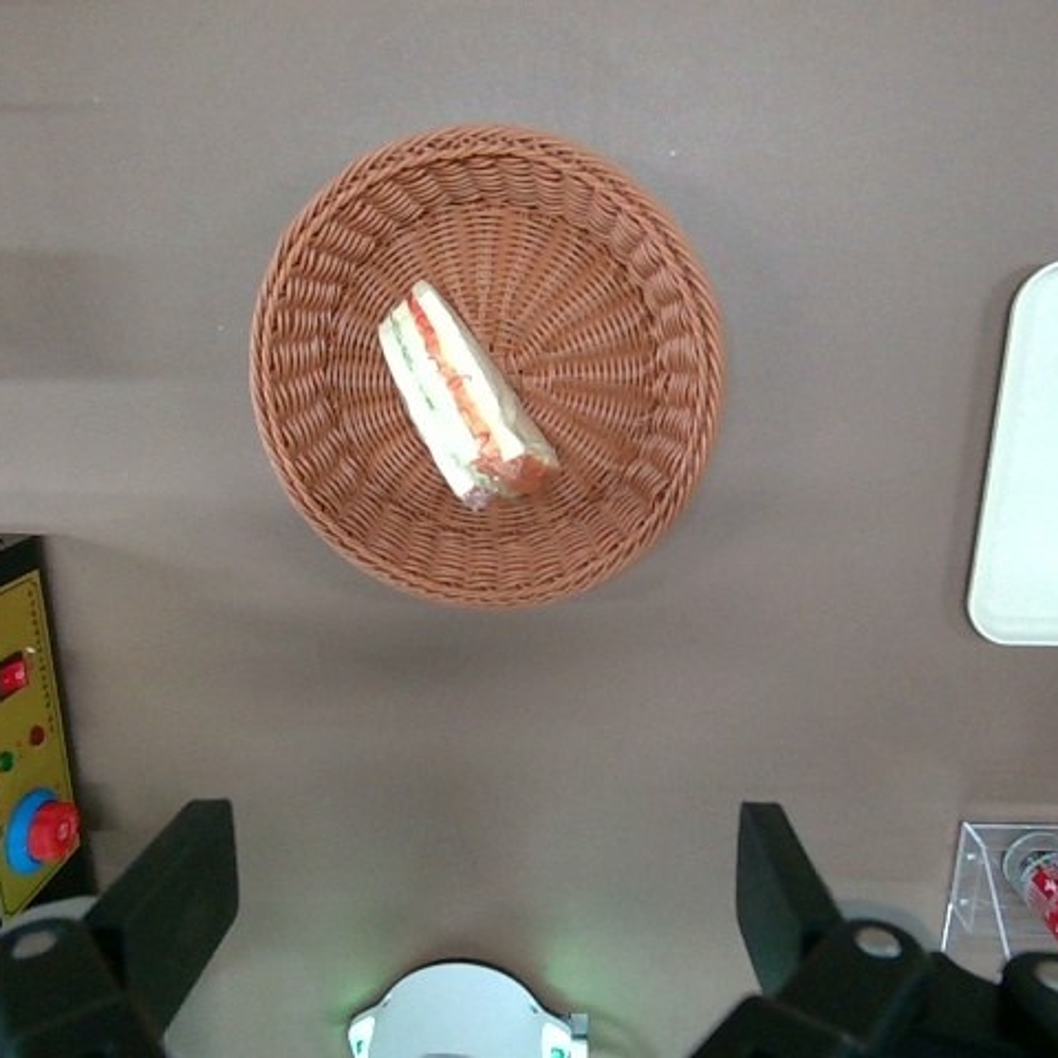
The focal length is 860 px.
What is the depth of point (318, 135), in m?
0.541
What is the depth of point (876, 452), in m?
0.587
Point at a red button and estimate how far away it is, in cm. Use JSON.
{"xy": [14, 677], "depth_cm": 58.4}
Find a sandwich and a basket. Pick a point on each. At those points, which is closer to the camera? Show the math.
Sandwich: pixel (461, 402), depth ≈ 48.7 cm
Basket: pixel (320, 472), depth ≈ 56.5 cm
Compare the depths: 48.7 < 56.5
Closer to the camera: sandwich
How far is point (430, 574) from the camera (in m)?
0.572
